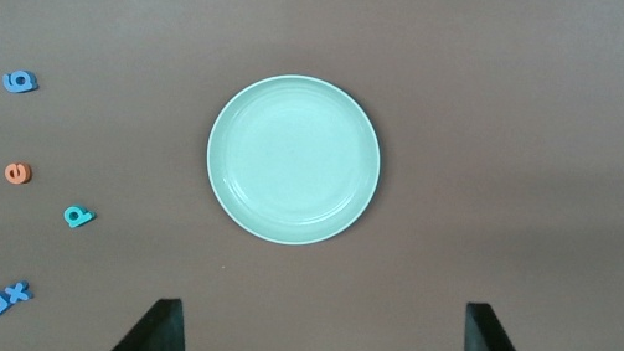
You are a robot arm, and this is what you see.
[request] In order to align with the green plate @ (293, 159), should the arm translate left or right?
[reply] left
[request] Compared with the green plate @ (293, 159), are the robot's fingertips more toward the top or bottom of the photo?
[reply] Bottom
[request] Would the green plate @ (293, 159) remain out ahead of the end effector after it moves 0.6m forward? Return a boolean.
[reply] False
